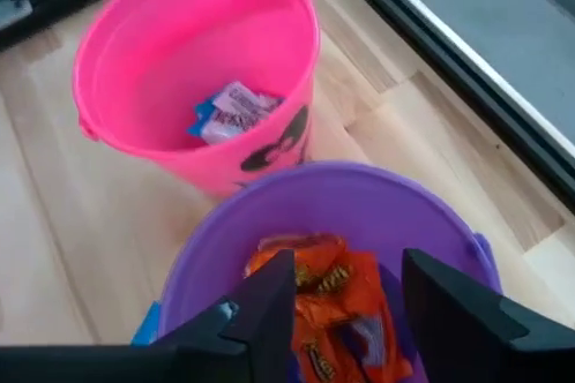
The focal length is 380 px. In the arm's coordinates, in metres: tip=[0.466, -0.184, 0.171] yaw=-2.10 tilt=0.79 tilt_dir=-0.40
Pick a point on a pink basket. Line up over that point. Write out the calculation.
Pink basket: at (166, 50)
Going straight down, the gripper lands at: (368, 326)
Error right in the image ≈ -0.137 m
Error up in the image ≈ 0.191 m
Image right, in the arm's axes = (cos(yaw), sin(yaw)) = (cos(-2.10), sin(-2.10)) = (-0.505, -0.863)
Image up, in the arm's axes = (-sin(yaw), cos(yaw)) = (0.863, -0.505)
Move = error right × image right + error up × image up = -0.137 × (-0.505, -0.863) + 0.191 × (0.863, -0.505) = (0.234, 0.022) m
Goal = tip + move = (0.466, -0.184) + (0.234, 0.022) = (0.700, -0.162) m
Distance to move = √(0.234² + 0.022²) = 0.235 m
Lined up to begin with (within 0.02 m)? 0.235 ≥ 0.02, so no
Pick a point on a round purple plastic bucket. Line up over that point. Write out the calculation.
Round purple plastic bucket: at (341, 197)
Going straight down, the gripper lands at: (368, 326)
Error right in the image ≈ -0.010 m
Error up in the image ≈ 0.059 m
Image right, in the arm's axes = (cos(yaw), sin(yaw)) = (cos(-2.10), sin(-2.10)) = (-0.505, -0.863)
Image up, in the arm's axes = (-sin(yaw), cos(yaw)) = (0.863, -0.505)
Move = error right × image right + error up × image up = -0.010 × (-0.505, -0.863) + 0.059 × (0.863, -0.505) = (0.056, -0.021) m
Goal = tip + move = (0.466, -0.184) + (0.056, -0.021) = (0.522, -0.205) m
Distance to move = √(0.056² + (-0.021)²) = 0.060 m
Lined up to begin with (within 0.02 m)? 0.060 ≥ 0.02, so no
